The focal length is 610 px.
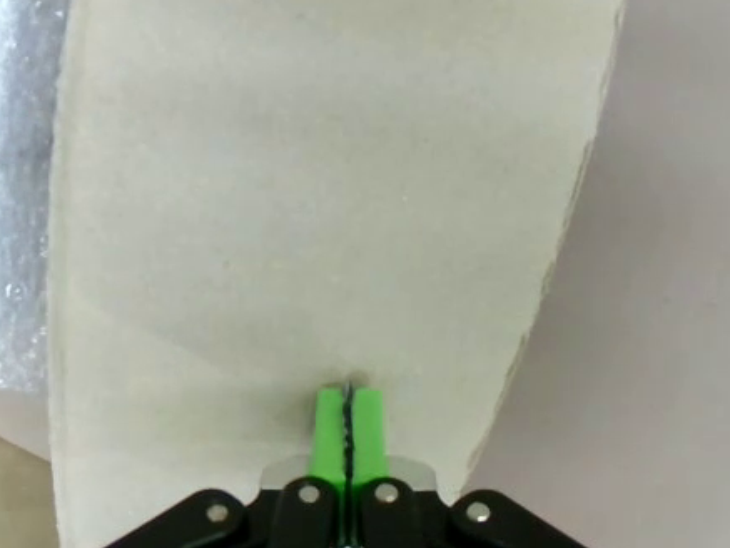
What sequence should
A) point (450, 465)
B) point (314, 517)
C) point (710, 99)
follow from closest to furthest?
1. point (314, 517)
2. point (450, 465)
3. point (710, 99)

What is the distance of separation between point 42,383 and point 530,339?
0.745 feet

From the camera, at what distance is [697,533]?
0.25m

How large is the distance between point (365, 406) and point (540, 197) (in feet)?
0.18

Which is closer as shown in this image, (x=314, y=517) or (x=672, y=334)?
(x=314, y=517)

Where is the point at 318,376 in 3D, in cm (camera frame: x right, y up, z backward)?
(-1.0, -2.3, -13.3)

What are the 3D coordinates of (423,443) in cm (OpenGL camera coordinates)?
(1.4, -4.1, -13.9)

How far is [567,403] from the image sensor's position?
232 millimetres

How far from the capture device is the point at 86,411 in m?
0.14

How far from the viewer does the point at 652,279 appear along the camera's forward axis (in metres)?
0.21

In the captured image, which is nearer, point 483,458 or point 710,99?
point 710,99

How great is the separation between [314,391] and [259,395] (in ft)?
0.04

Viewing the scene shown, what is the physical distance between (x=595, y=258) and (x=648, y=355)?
49 mm

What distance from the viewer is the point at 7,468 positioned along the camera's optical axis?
10.56 inches

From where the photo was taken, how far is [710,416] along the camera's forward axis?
0.23 meters

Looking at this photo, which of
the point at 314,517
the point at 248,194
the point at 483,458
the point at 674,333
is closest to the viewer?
the point at 314,517

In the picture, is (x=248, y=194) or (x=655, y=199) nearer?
(x=248, y=194)

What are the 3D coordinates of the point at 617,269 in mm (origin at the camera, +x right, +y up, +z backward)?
(95, 1, -210)

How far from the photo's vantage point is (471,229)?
4.70 inches

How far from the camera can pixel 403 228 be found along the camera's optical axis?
0.12m

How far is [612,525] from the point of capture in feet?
0.82

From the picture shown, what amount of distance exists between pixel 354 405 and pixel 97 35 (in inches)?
3.74

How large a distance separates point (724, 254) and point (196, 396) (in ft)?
0.64
